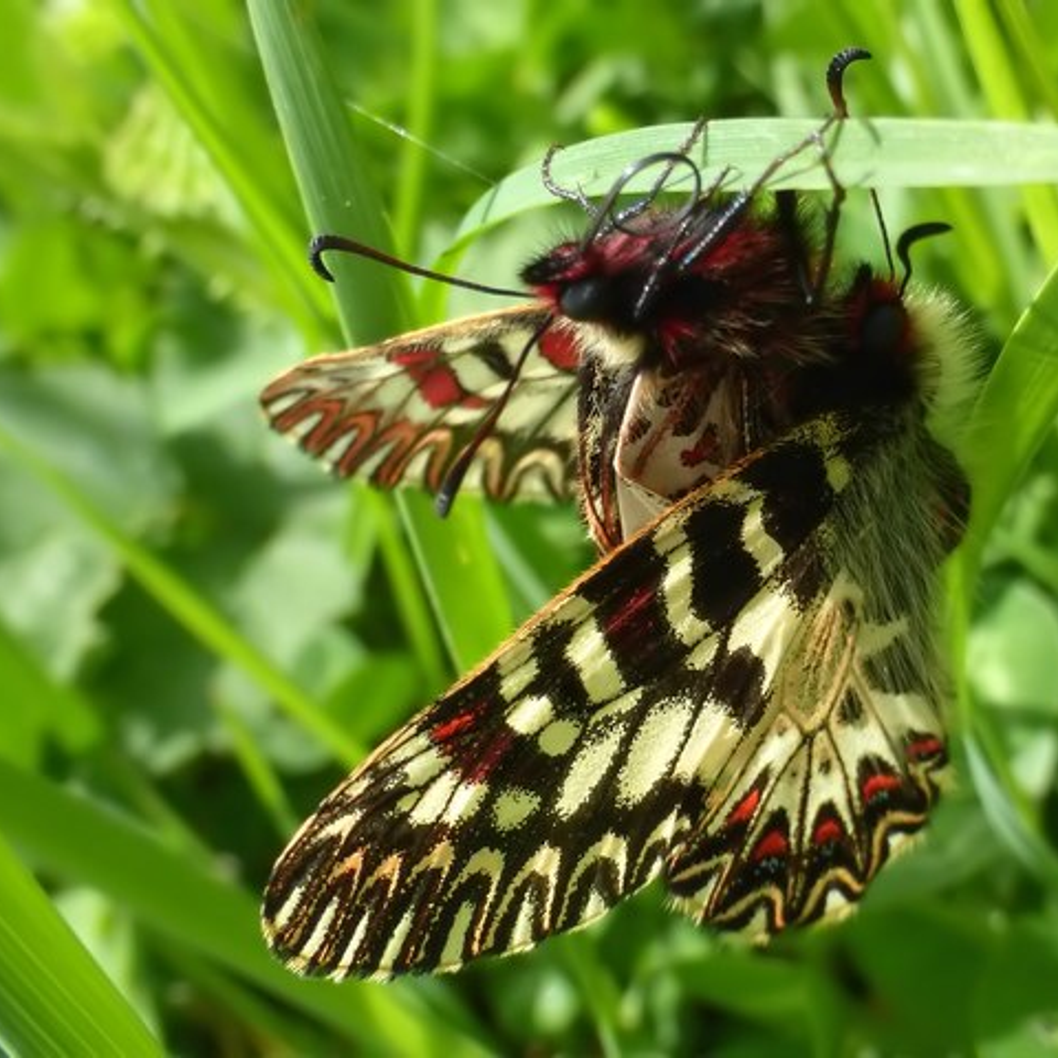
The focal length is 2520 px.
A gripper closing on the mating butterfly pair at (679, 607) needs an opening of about 2 centimeters.
